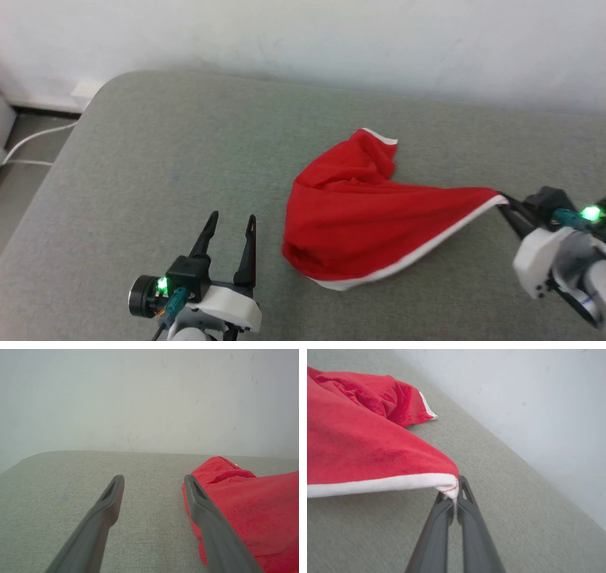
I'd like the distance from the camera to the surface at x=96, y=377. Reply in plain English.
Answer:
Somewhere near 497 mm.
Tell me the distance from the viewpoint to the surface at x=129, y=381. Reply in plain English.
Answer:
I'd say 495 mm.
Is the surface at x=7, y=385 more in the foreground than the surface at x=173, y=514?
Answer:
no
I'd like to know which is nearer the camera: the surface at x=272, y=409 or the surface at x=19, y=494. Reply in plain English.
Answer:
Pretty sure it's the surface at x=19, y=494.
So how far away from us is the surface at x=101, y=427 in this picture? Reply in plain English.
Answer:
582 mm or so.
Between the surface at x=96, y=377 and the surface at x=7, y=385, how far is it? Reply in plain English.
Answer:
That's roughly 314 mm.
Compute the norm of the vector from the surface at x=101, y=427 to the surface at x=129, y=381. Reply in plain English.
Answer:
Just about 193 mm.
